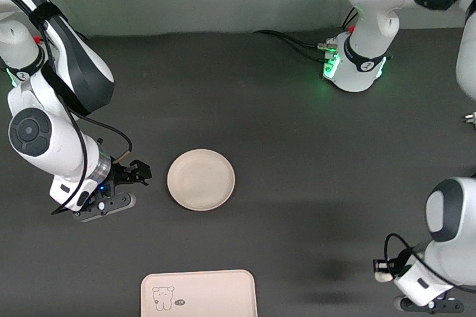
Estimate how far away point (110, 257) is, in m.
1.07
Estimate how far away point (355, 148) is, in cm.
115.3
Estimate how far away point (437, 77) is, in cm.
123.1
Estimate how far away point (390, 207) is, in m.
1.08
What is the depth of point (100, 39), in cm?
134.2
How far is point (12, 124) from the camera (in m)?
0.54
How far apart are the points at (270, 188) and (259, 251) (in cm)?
19.7
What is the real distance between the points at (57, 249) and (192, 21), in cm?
88.4
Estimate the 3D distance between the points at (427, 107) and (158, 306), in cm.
102.0
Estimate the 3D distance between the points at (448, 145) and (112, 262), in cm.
105.1
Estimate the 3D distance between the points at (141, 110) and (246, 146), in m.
0.36
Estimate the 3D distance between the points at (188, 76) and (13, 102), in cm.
78.2
